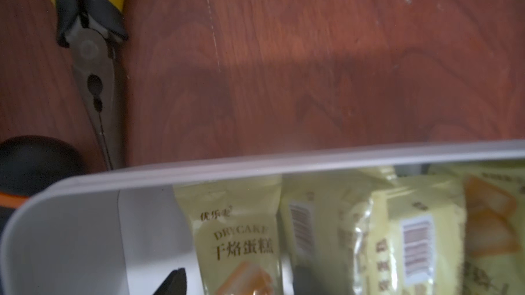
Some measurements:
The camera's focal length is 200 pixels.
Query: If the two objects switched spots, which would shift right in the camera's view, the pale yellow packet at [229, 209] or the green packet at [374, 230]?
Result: The pale yellow packet.
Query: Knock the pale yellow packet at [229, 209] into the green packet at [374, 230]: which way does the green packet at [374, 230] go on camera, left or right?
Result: Right.
